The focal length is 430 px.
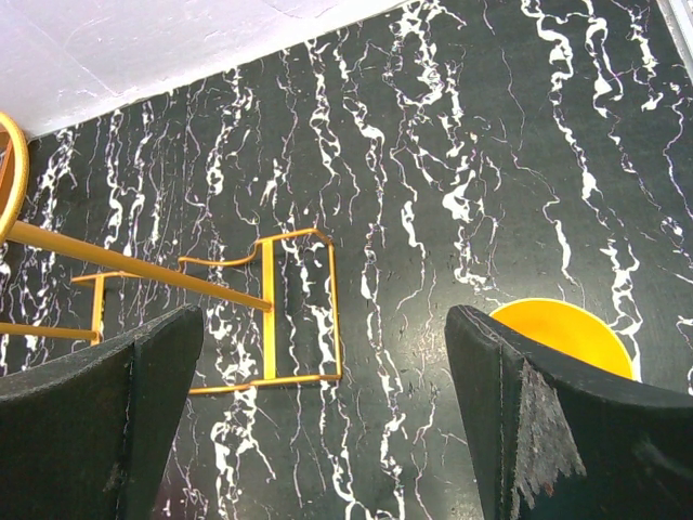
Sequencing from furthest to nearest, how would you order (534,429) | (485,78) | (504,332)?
(485,78) > (504,332) > (534,429)

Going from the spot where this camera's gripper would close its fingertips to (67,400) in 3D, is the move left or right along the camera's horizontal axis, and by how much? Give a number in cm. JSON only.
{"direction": "left", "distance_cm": 4.1}

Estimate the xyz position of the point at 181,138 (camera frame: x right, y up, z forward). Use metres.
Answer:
(-0.238, 0.181, 0.608)

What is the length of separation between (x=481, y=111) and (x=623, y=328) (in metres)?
0.263

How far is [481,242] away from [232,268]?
29.0cm

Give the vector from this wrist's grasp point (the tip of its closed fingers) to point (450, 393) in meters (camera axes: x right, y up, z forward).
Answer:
(0.105, -0.105, 0.249)

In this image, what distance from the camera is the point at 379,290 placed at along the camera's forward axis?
449mm

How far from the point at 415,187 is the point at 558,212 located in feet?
0.478

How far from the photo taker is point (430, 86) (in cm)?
49.7

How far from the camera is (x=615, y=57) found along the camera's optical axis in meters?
0.434

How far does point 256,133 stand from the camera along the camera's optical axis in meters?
0.564

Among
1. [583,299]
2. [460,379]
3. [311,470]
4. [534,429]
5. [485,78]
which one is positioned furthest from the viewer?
[485,78]

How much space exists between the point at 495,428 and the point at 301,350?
0.367 metres

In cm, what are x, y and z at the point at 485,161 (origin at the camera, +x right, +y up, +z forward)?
(14.6, 10.8, 44.9)

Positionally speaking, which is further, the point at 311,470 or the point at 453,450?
the point at 311,470

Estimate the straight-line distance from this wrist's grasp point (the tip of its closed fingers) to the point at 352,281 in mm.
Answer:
313

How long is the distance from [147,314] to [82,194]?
0.821ft

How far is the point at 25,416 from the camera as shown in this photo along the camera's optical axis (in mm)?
64

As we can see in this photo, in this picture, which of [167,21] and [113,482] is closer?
[113,482]

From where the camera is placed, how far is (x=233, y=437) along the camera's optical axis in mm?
457

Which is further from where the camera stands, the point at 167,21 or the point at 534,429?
the point at 167,21

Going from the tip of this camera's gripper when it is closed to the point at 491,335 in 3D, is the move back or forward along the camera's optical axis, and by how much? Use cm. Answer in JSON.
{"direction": "back", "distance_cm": 3.8}

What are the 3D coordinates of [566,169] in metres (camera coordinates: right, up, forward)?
(0.218, 0.094, 0.419)

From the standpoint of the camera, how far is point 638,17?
43.7 cm

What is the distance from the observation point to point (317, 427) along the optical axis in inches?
16.94

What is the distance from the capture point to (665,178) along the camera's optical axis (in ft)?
1.273

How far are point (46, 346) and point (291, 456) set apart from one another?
400 mm
